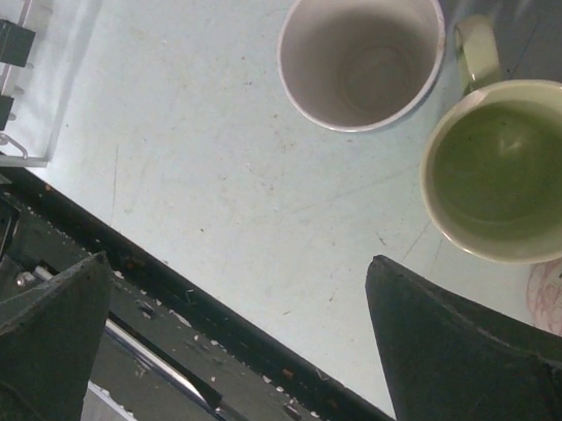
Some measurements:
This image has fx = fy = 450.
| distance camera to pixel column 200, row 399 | 39cm |
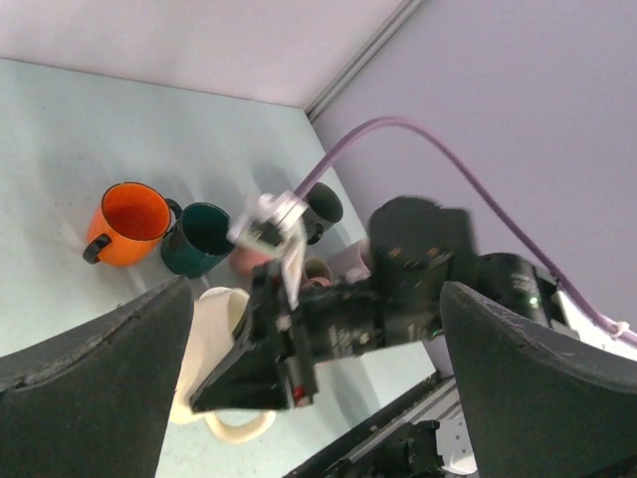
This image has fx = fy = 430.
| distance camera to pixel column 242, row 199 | 80cm |
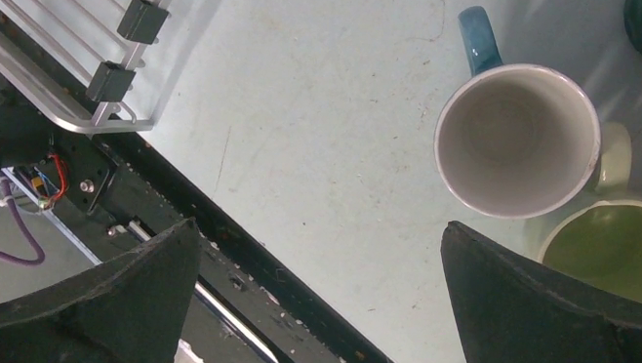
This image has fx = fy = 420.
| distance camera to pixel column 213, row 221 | 43cm |
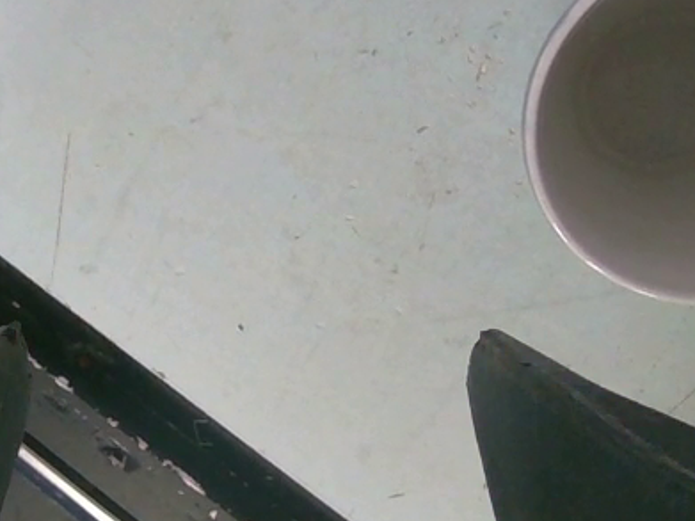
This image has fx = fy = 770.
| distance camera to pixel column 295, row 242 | 31cm |
